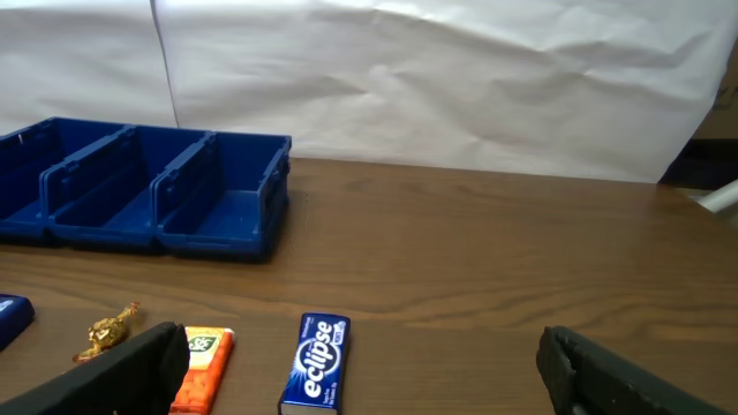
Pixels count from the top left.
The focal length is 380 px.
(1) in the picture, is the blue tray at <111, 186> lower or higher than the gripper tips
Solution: Higher.
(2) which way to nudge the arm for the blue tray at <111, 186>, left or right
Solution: Left.
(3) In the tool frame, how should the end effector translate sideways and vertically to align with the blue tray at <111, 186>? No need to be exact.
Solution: Left 287 mm, down 98 mm.
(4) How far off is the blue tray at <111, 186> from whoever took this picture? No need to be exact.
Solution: 413 mm.
